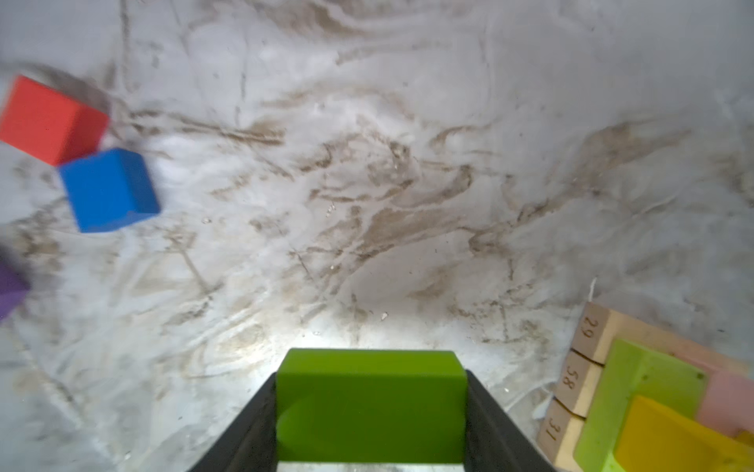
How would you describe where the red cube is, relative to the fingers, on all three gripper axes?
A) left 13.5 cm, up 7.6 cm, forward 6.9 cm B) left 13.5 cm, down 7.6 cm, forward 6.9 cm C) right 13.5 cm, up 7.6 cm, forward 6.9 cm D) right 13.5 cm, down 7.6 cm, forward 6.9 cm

A

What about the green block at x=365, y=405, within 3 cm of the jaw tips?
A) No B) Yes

B

